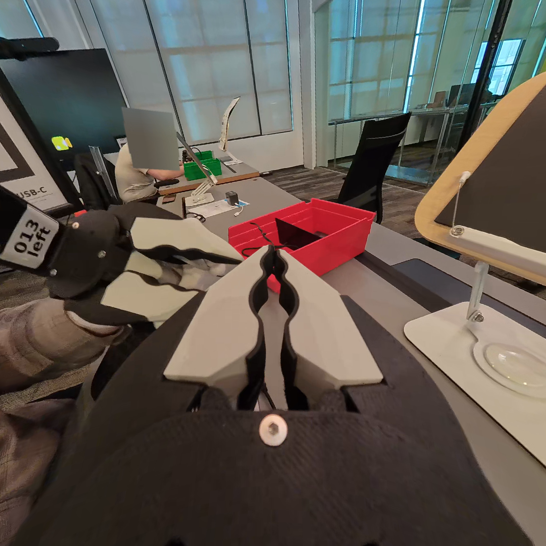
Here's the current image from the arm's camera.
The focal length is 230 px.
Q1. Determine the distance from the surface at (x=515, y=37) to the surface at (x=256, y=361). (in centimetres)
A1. 613.4 cm.

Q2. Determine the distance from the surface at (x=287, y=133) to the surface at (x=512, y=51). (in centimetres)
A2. 365.6 cm.

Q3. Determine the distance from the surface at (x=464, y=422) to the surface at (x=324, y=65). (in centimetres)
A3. 561.2 cm.

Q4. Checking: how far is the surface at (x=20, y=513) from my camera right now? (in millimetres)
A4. 206 mm.

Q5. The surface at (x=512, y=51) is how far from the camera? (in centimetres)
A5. 353.9 cm.

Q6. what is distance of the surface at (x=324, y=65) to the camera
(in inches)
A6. 164.4 in.

